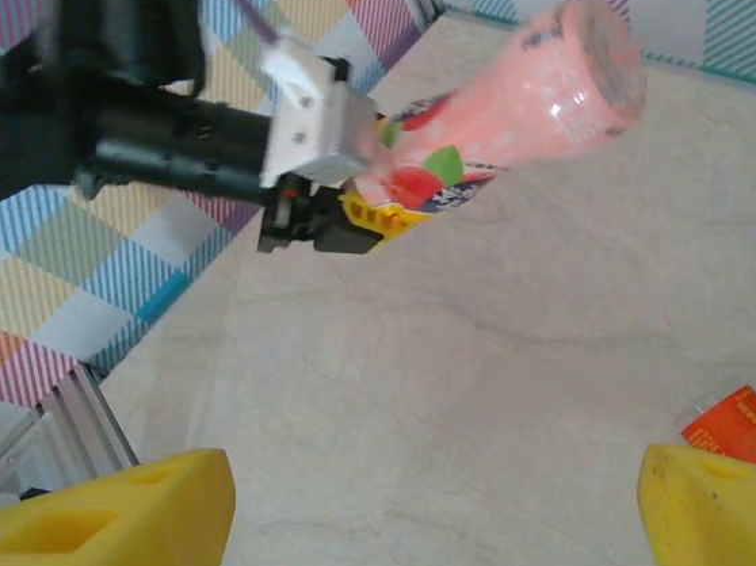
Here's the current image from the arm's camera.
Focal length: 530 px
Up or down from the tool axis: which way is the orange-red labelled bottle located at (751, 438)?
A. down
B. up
A. down

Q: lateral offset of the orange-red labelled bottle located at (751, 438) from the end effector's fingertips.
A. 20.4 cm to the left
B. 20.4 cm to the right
B. 20.4 cm to the right

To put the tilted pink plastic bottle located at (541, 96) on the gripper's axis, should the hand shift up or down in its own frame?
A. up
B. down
A. up

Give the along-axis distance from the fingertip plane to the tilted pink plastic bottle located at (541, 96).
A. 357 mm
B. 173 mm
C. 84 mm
B. 173 mm

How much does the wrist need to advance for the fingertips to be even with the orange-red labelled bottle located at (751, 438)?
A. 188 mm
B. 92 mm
A. 188 mm

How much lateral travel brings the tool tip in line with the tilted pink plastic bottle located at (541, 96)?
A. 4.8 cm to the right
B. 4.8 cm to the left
A. 4.8 cm to the right

